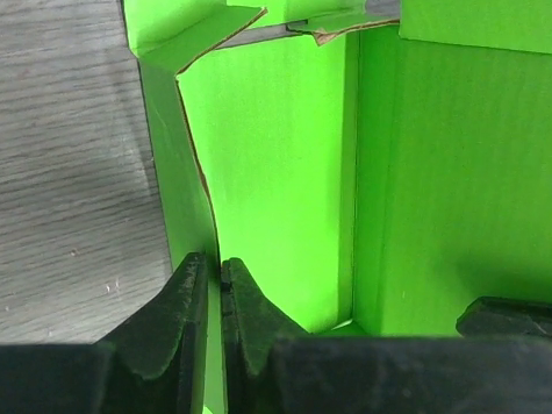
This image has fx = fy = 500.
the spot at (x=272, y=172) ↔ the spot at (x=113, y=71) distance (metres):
0.06
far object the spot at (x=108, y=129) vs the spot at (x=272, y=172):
spot at (x=272, y=172)
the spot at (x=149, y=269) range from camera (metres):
0.16
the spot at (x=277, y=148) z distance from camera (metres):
0.16
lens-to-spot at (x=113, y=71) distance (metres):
0.13
